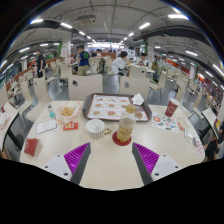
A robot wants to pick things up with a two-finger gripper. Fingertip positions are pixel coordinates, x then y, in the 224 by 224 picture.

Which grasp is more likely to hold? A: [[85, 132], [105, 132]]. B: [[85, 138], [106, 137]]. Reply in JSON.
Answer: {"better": "A", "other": "slips"}

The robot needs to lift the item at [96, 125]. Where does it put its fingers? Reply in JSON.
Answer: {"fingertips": [[85, 131], [105, 129]]}

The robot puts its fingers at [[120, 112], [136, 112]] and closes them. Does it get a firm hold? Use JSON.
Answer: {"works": true}

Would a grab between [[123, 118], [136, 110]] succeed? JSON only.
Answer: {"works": true}

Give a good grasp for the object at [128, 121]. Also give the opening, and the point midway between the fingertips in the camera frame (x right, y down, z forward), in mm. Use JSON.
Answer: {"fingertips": [[125, 107], [137, 119]], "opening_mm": 73, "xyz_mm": [67, 5, 311]}

